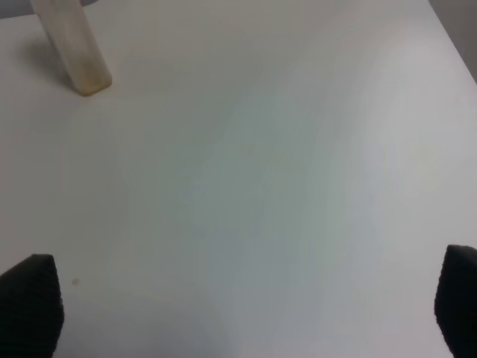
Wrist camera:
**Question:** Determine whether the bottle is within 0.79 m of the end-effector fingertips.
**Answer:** Yep.

